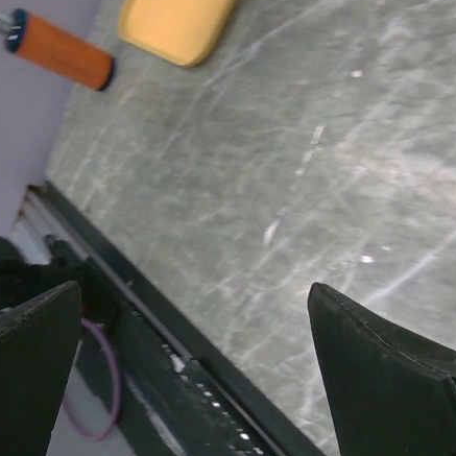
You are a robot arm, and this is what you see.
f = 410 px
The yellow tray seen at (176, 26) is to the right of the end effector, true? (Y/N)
N
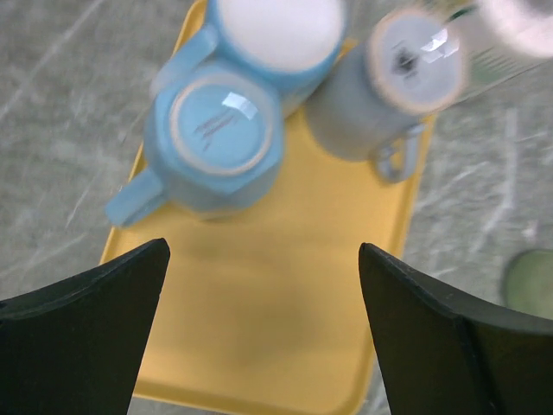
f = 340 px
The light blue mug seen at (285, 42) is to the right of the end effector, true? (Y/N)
Y
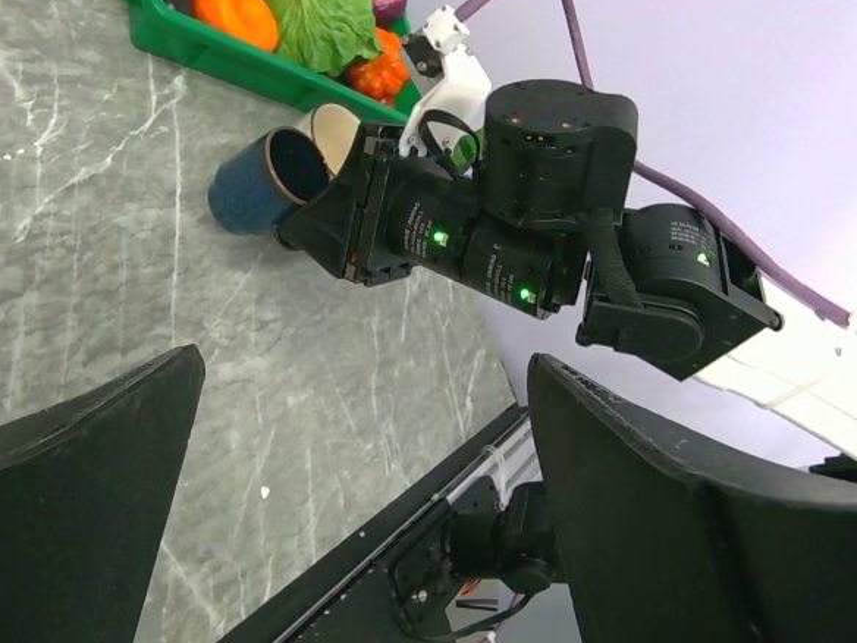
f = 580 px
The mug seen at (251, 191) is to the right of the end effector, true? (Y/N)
N
